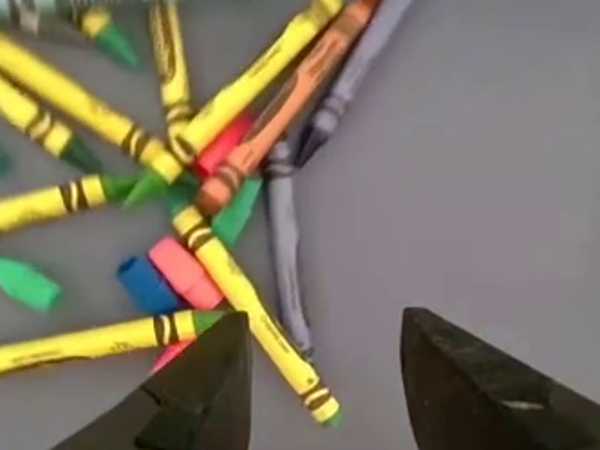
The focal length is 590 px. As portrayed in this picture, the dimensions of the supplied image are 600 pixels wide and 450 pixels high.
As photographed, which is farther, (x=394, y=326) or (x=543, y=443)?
(x=394, y=326)

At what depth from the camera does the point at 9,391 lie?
170 mm

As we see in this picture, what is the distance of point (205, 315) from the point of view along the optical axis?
174mm

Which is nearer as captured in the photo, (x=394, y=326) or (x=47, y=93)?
(x=47, y=93)

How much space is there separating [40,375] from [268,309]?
0.235ft

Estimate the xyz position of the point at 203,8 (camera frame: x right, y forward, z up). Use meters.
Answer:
(-0.029, 0.180, 0.065)

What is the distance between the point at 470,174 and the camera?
0.20 m

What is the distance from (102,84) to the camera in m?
0.17

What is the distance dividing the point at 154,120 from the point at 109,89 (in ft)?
0.05

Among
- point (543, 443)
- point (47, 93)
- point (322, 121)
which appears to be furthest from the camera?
point (322, 121)

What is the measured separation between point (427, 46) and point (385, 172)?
4.4cm

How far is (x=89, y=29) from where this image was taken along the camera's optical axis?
0.546 feet

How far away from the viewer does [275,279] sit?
0.19m

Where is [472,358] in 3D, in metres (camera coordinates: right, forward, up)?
(0.024, 0.084, -0.019)

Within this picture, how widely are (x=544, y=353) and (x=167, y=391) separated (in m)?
0.18

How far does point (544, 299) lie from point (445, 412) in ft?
0.48

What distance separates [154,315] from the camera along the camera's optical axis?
0.17 metres

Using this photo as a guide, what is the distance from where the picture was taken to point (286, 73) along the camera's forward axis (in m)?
0.18

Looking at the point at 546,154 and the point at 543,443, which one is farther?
the point at 546,154

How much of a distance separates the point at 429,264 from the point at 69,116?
12.4 cm

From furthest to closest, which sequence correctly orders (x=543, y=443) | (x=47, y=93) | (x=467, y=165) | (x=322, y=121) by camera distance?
(x=467, y=165)
(x=322, y=121)
(x=47, y=93)
(x=543, y=443)

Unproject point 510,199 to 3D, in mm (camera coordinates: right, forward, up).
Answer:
(73, 209, 9)

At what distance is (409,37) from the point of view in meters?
0.20
